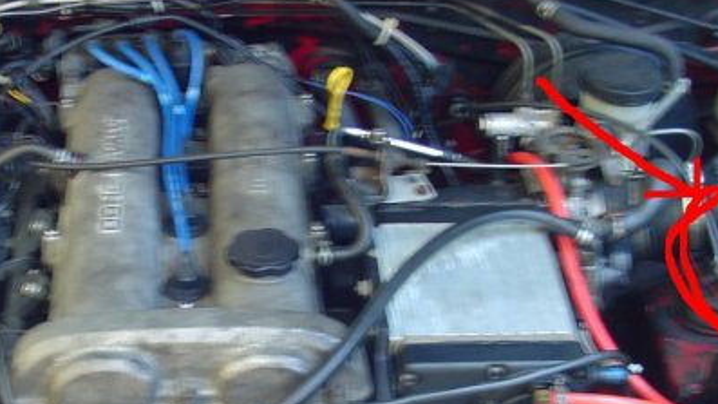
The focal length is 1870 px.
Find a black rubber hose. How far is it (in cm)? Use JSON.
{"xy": [308, 384], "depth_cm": 140.5}
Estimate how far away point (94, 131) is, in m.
1.64
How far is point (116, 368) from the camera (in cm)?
140.7
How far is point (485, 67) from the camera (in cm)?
185.2
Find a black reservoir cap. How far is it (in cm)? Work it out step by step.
Position in the image: (623, 76)
Edge pixels: (579, 73), (664, 82)
Apparent span = √((664 - 579)² + (82 - 73)²) = 85 px
Real span ≈ 7.6 cm
Distance from the camera = focal length · real span / apparent span = 1870 · 7.6 / 85 = 167.2 cm
